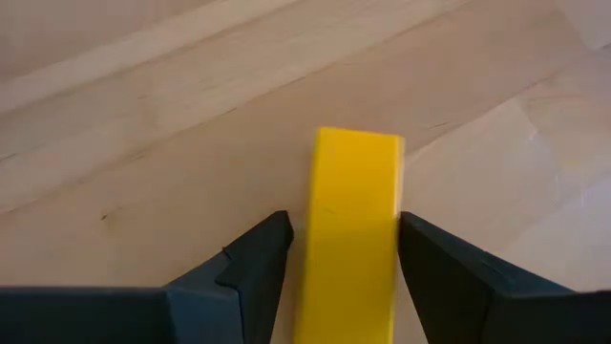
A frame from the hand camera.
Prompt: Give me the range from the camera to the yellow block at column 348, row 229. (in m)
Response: 0.095 meters

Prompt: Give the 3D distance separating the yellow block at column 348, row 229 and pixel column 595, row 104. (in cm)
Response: 12.8 centimeters

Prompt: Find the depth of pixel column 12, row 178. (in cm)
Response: 10.7 centimeters

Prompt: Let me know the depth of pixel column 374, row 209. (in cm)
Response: 9.6 centimeters

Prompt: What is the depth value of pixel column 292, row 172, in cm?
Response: 11.6 centimeters

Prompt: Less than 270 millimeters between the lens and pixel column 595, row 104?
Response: Yes

